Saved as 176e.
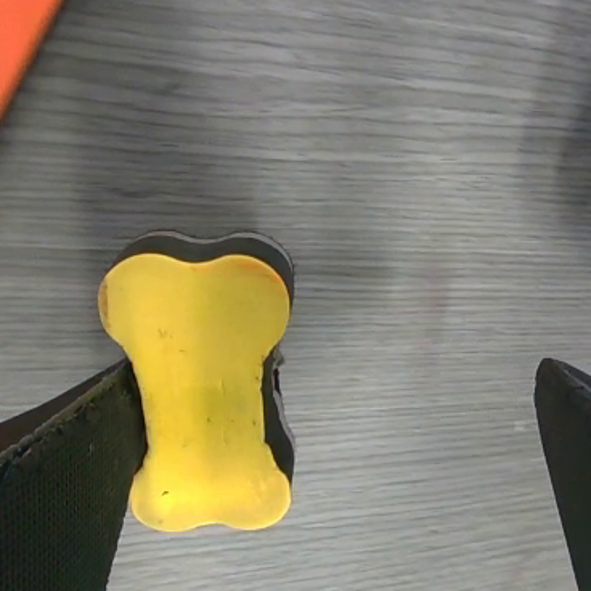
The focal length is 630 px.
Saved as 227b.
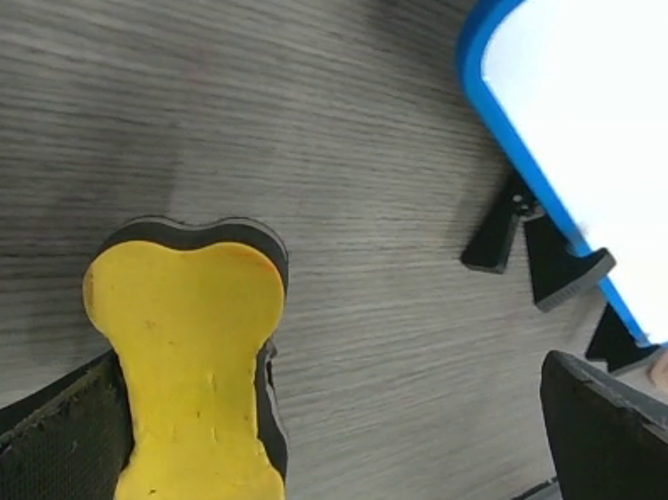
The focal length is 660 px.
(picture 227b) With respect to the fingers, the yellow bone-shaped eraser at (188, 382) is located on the left.
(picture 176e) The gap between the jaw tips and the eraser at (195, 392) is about 3.7 cm.
